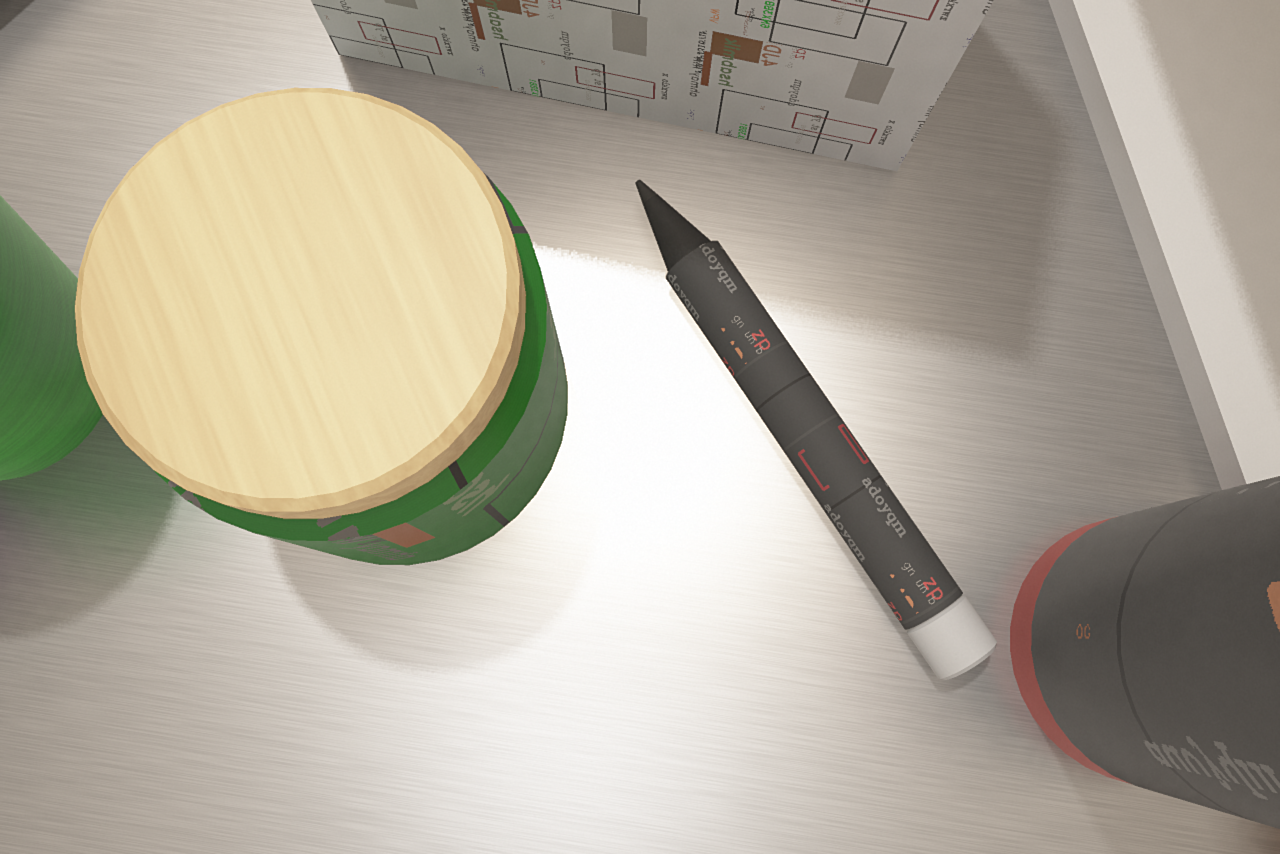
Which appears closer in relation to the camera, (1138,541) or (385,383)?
(385,383)

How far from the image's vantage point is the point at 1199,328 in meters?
0.273

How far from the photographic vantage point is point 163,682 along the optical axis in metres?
0.266

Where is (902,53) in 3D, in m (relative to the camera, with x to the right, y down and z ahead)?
(0.058, -0.082, 0.238)

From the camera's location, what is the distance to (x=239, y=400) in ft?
0.599

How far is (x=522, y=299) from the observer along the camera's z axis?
0.194 meters

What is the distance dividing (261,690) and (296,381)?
0.116 meters

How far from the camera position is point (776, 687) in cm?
26.7

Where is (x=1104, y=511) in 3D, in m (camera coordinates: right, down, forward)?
(0.119, 0.022, 0.276)

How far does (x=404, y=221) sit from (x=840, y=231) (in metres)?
0.139

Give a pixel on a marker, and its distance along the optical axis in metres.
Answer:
(820, 445), 0.262 metres

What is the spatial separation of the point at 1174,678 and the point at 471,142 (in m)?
0.213

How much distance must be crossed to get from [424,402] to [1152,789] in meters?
0.178

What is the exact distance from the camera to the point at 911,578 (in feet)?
0.839

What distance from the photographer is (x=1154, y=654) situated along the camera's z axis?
0.636 feet

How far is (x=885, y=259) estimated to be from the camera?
28.8 cm

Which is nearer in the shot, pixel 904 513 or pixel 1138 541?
pixel 1138 541

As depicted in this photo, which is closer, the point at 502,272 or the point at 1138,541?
the point at 502,272
